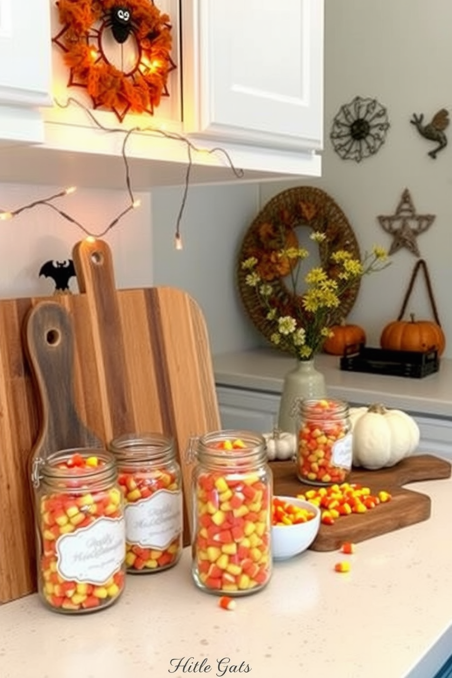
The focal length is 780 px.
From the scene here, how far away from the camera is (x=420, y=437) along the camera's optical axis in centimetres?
216

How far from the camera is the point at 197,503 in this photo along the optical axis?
3.26ft

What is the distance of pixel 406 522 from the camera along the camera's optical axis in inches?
47.8

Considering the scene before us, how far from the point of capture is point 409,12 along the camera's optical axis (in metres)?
2.73

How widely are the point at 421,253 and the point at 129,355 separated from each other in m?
1.84

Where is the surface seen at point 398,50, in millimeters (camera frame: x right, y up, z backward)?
(614, 1029, -2771)

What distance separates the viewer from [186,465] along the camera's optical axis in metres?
1.21

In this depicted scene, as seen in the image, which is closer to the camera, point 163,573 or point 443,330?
point 163,573

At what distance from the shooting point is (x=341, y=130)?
2.91 metres

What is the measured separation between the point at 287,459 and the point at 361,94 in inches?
71.8

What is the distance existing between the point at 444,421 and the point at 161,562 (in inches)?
49.7

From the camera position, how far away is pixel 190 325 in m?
1.26

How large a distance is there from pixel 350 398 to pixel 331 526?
1144 millimetres

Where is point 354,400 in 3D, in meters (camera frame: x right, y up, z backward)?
(0.37, -0.18, -2.25)

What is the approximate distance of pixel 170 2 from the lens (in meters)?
1.09

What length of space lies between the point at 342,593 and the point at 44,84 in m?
0.71

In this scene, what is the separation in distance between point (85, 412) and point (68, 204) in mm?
434

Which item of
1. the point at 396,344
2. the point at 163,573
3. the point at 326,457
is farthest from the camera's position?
the point at 396,344

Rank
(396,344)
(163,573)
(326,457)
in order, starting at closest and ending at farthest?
(163,573) → (326,457) → (396,344)

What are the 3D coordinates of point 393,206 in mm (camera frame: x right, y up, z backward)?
(610, 483, -2822)

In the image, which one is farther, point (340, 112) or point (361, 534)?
point (340, 112)

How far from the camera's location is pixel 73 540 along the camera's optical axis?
899 mm
